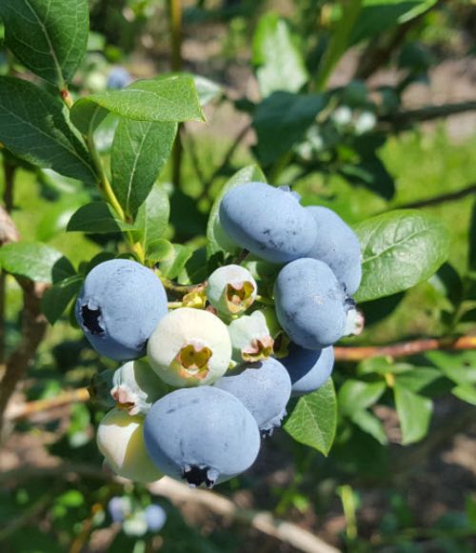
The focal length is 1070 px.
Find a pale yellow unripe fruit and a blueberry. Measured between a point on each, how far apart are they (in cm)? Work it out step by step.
Pale yellow unripe fruit: pixel (189, 347), depth ≈ 16.3 cm
Blueberry: pixel (201, 435), depth ≈ 16.2 cm
Gap in the image plane ≈ 1.3 cm
Depth gap = 16.3 − 16.2 = 0.1 cm
Distance = √(gap in the image plane² + depth gap²) = √(1.3² + 0.1²) = 1.3 cm
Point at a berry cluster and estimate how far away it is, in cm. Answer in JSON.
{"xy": [222, 340], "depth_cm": 17.1}
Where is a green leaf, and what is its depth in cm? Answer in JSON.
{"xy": [144, 102], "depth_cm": 16.2}
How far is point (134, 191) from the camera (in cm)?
19.4
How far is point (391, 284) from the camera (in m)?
0.207
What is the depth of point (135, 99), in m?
0.162
